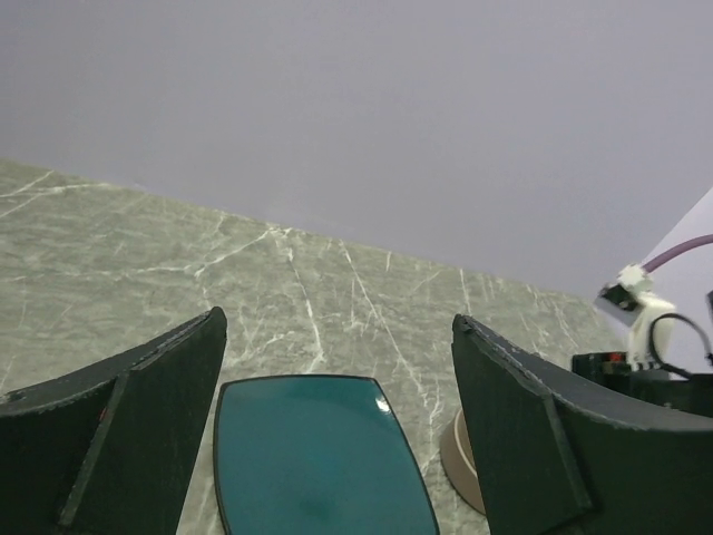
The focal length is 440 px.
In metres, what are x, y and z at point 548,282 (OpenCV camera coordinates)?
(0.393, 0.025, 0.883)

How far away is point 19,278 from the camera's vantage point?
0.430m

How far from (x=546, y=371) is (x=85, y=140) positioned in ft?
2.142

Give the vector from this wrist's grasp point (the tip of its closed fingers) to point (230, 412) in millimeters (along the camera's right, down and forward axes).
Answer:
(-104, 108, 233)

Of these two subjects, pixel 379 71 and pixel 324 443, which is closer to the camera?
pixel 324 443

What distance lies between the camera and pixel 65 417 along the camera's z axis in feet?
0.227

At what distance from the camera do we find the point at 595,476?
0.200 feet

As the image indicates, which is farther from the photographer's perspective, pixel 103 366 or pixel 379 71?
pixel 379 71

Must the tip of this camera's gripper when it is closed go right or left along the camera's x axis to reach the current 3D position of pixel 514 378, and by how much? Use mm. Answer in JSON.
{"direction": "right", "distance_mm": 40}

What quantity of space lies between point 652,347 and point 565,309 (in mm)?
551

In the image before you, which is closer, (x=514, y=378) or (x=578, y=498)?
(x=578, y=498)

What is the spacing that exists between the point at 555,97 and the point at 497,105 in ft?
0.295

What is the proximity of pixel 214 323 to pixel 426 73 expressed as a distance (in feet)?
1.807

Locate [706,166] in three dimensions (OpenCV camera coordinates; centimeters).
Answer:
(62.0, -18.3, 76.0)

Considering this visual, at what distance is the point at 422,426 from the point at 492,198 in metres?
0.417

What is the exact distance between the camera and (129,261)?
505 mm

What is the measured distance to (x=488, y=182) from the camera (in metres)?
0.712

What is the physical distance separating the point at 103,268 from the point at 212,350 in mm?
418

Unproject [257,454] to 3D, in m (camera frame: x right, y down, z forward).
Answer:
(-0.082, 0.156, 0.368)

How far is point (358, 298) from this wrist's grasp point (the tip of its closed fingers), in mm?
472

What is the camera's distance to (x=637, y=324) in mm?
338

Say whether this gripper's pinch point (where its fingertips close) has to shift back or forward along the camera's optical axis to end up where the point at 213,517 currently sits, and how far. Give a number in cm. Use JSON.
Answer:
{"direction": "forward", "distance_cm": 18.2}

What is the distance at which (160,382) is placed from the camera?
0.102 meters

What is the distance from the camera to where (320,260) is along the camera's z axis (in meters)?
0.657

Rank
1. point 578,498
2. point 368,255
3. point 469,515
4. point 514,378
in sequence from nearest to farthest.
point 578,498
point 514,378
point 469,515
point 368,255

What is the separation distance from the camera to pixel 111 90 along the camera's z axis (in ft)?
1.784

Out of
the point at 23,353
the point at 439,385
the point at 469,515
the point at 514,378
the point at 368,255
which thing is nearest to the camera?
the point at 514,378
